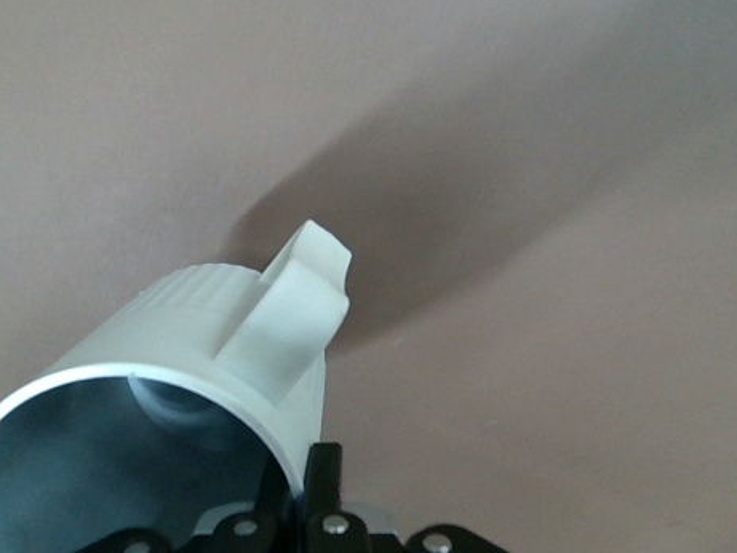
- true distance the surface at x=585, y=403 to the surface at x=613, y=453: 3.0 cm
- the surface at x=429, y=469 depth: 30.4 cm
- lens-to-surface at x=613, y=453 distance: 29.5 cm
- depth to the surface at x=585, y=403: 28.7 cm
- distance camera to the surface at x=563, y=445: 29.5 cm
